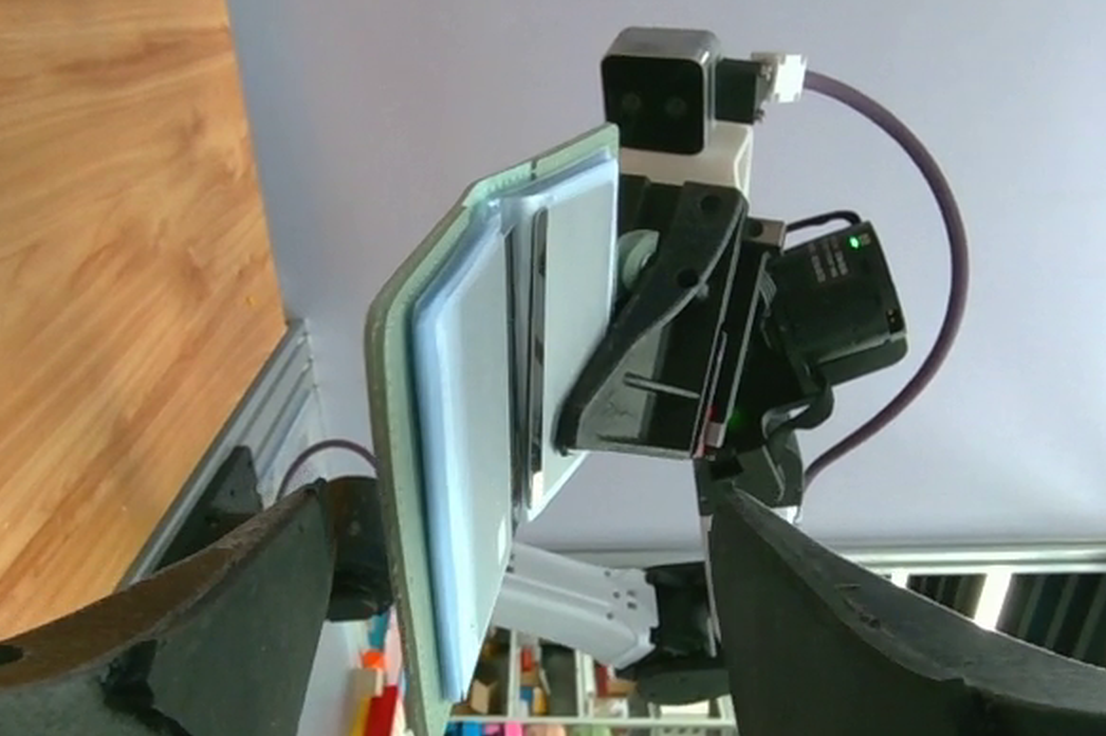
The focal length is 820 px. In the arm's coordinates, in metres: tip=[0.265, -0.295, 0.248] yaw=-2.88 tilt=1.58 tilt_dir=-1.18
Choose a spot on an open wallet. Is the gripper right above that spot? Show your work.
Open wallet: at (461, 452)
Spot straight below the gripper: left of the picture
Gap right in the picture ~ 0.006 m
Gap up in the picture ~ 0.018 m
Picture right, in the arm's axes = (cos(yaw), sin(yaw)) = (cos(-2.88), sin(-2.88)) = (-0.966, -0.259)
Picture up, in the arm's axes = (-sin(yaw), cos(yaw)) = (0.259, -0.966)
Move = gap right * picture right + gap up * picture up = 0.006 * (-0.966, -0.259) + 0.018 * (0.259, -0.966) = (-0.001, -0.019) m
Target = tip + move = (0.265, -0.295) + (-0.001, -0.019) = (0.264, -0.314) m
Length of the move = sqrt((-0.001)**2 + (-0.019)**2) = 0.019 m
Lined up (within 0.02 m)? 0.019 < 0.02, so yes
